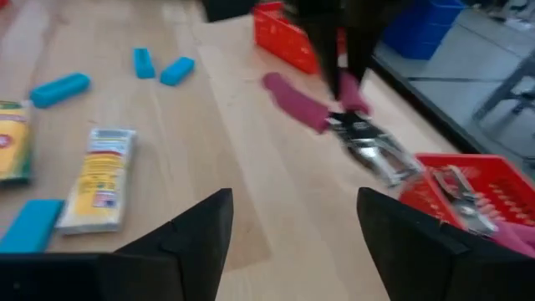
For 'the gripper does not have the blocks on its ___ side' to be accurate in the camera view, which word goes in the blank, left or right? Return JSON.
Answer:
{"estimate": "right"}
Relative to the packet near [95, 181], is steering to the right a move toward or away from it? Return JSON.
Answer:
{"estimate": "away from"}
